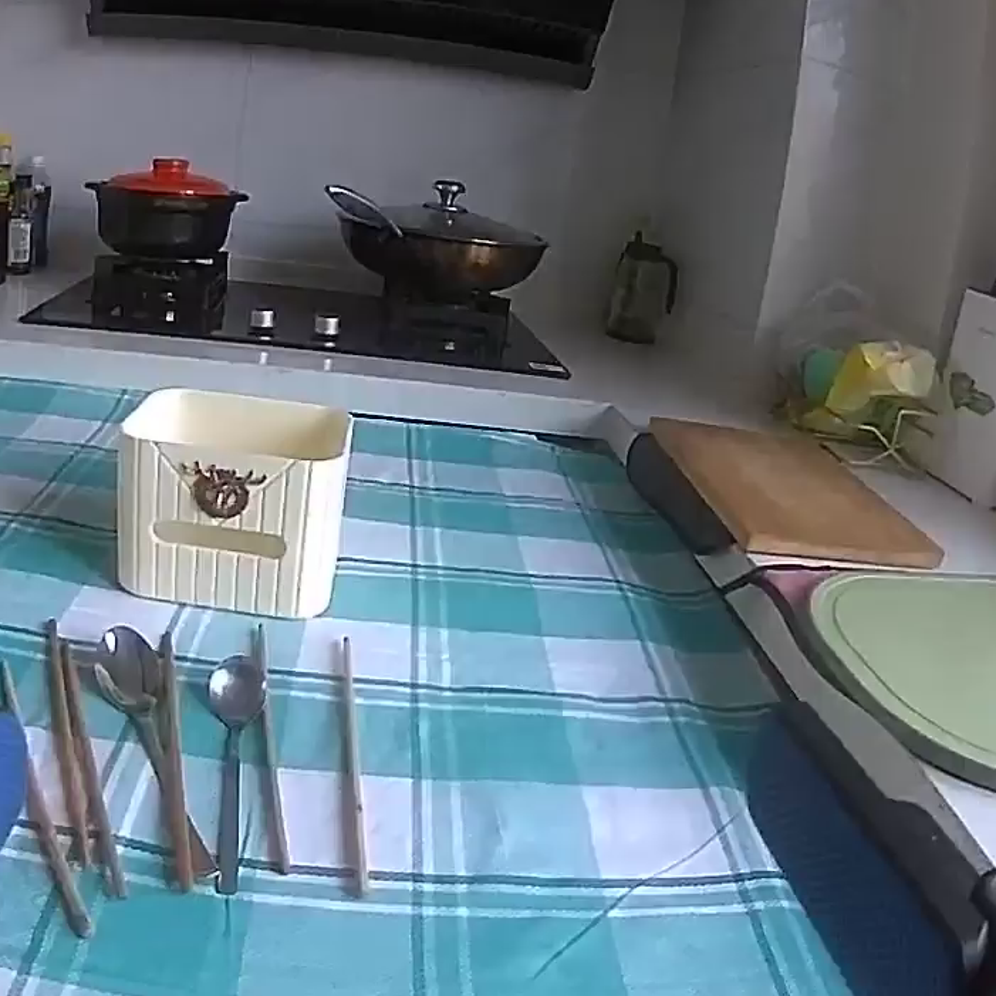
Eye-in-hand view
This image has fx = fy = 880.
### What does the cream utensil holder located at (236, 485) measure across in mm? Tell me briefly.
Approximately 160 mm.

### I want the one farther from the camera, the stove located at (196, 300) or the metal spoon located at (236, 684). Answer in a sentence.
The stove is the farther one.

